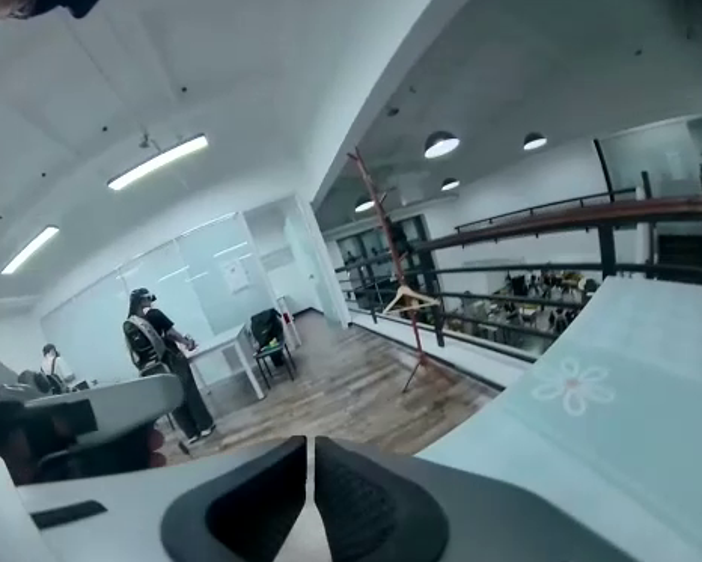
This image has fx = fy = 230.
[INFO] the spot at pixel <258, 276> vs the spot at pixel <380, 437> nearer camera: The spot at pixel <380, 437>
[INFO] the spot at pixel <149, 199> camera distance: 9 ft
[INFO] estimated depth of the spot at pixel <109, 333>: 8 ft
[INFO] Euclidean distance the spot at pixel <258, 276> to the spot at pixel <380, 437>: 9 ft
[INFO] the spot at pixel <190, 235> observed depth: 10 ft
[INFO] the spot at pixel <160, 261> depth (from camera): 9 ft
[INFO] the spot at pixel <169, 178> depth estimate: 9 ft
